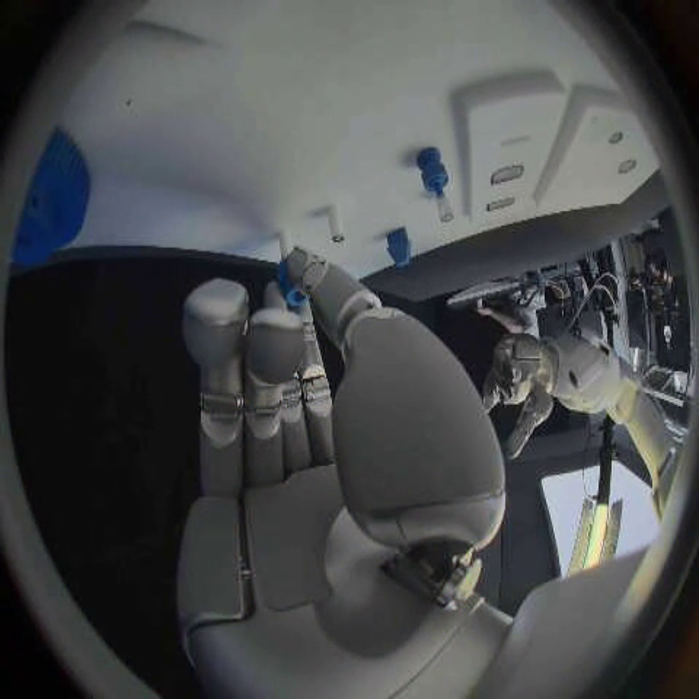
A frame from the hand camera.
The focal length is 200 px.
Input: Please report the distance between the lens and the spot at (468, 254). [inches]
Output: Roughly 9.3 inches
Input: Compute the depth of the spot at (405, 241) in camera coordinates. [inches]
Output: Roughly 6.2 inches
Input: Is the spot at (420, 226) out past 10 inches from the camera?
Output: Nope
